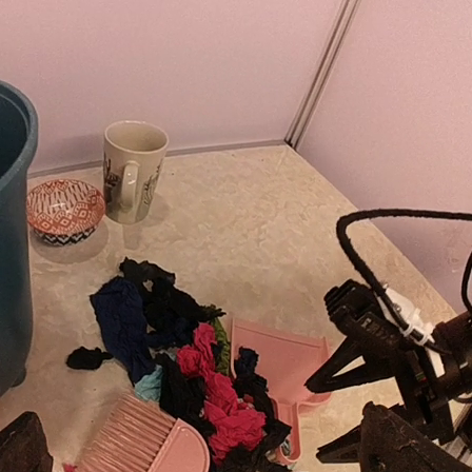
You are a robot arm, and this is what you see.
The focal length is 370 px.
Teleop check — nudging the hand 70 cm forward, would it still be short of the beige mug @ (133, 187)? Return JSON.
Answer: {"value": false}
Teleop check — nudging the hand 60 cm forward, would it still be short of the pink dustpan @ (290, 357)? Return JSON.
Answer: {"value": false}
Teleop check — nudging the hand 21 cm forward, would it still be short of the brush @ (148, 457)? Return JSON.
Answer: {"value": false}
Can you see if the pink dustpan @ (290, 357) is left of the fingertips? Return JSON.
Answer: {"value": false}
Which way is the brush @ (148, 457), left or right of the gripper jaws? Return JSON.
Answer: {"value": "left"}
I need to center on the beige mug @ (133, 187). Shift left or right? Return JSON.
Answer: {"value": "left"}
